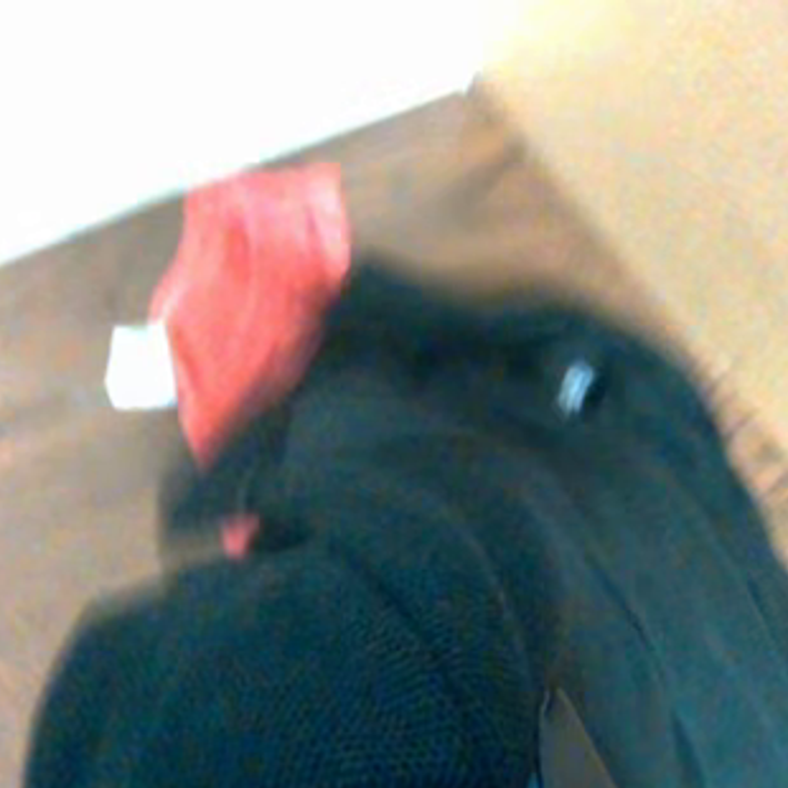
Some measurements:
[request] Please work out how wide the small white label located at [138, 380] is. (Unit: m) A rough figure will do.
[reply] Around 0.03 m, I'd say.
